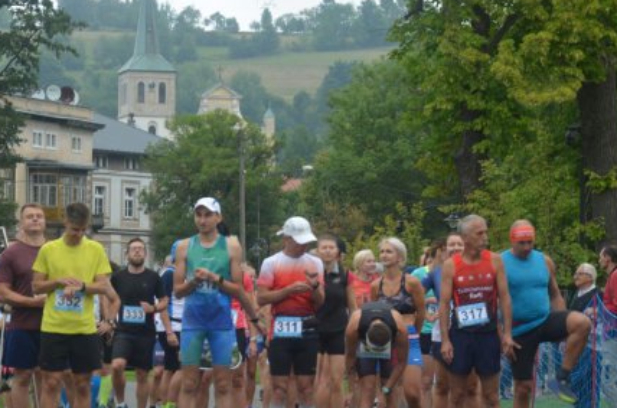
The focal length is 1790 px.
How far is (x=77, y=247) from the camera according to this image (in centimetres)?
1402

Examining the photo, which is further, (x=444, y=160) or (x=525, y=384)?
(x=444, y=160)

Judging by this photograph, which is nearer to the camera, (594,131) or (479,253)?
(479,253)

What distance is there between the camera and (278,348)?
13.8m

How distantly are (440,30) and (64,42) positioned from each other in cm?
2822

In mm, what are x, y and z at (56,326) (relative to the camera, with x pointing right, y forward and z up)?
(-1960, 13931, -955)

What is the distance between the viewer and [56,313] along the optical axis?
549 inches

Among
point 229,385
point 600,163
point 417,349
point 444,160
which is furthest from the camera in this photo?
point 444,160

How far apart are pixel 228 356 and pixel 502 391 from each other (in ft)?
35.7

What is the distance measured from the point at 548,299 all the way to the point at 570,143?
21.0m

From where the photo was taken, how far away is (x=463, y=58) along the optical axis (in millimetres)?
31295

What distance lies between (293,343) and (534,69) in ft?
54.7

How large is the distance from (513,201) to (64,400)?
21630 millimetres

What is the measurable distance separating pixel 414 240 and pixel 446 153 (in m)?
14.8

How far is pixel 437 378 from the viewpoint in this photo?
1464 centimetres

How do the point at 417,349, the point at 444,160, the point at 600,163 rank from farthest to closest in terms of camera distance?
1. the point at 444,160
2. the point at 600,163
3. the point at 417,349

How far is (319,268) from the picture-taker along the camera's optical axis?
45.5 ft

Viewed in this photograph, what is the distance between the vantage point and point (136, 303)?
18.5 metres

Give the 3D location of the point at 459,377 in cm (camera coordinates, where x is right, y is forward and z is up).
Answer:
(118, 1415, -136)

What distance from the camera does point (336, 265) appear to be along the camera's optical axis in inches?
597

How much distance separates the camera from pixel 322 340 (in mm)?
15006

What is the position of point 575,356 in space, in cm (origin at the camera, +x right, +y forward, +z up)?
(210, 1414, -120)
